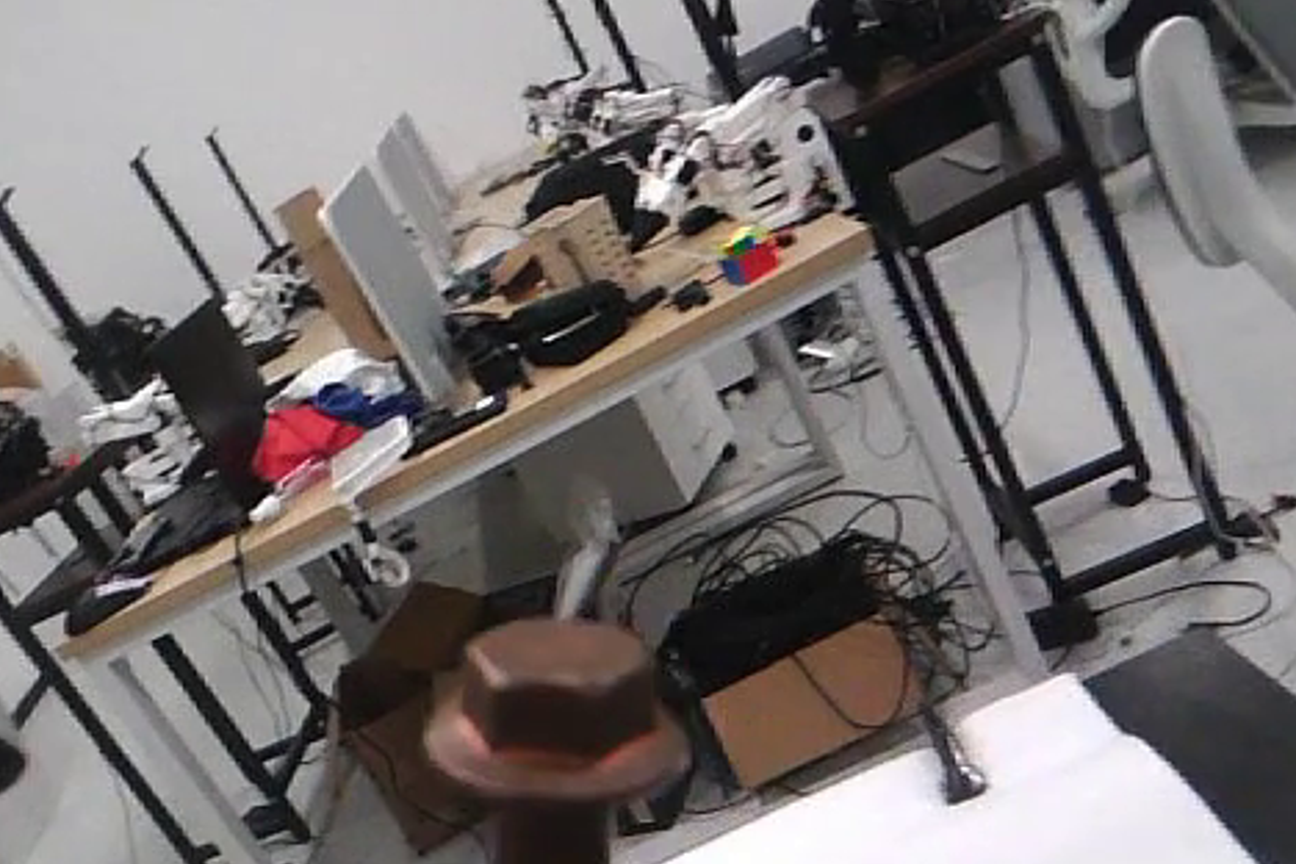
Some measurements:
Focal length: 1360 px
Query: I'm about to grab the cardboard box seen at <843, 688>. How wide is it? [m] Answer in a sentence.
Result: From the image, the width of the cardboard box seen at <843, 688> is estimated at 0.156 meters.
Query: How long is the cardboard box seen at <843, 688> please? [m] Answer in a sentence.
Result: The estimate for the length of the cardboard box seen at <843, 688> is 0.299 meters.
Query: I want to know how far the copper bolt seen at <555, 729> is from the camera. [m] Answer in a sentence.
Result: The copper bolt seen at <555, 729> lies at roughly 0.101 meters from the camera.
